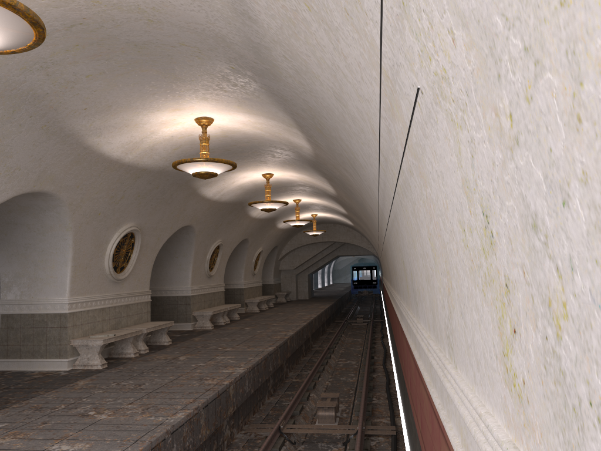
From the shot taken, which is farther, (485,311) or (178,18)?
(178,18)

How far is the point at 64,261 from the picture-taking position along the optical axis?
9.05m

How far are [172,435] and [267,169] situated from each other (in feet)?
25.6

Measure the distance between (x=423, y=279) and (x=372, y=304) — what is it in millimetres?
36024

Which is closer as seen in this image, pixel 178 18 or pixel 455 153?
pixel 455 153

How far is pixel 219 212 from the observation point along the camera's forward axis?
14873 mm

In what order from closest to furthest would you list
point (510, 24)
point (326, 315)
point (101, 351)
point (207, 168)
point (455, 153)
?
point (510, 24) < point (455, 153) < point (207, 168) < point (101, 351) < point (326, 315)

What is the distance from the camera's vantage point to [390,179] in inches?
122

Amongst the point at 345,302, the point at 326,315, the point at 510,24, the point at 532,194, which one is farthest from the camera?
the point at 345,302

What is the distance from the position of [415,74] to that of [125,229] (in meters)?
9.86

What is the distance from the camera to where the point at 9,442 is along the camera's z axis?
5050mm

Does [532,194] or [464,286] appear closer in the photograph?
[532,194]

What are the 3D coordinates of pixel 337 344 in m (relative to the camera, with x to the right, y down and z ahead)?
(1.31, 4.19, 18.34)

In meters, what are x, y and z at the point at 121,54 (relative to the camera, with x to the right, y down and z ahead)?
(-1.98, -1.88, 5.74)

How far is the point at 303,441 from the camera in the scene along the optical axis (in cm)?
836

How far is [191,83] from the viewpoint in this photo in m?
6.64

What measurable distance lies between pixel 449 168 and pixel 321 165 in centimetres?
840

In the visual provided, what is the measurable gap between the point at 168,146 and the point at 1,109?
342cm

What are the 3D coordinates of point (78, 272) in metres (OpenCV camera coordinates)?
(-3.96, 0.85, 9.31)

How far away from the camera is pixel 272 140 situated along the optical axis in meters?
9.18

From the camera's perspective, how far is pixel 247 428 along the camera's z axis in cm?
840

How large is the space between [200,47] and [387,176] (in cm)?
300

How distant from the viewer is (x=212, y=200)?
1354cm
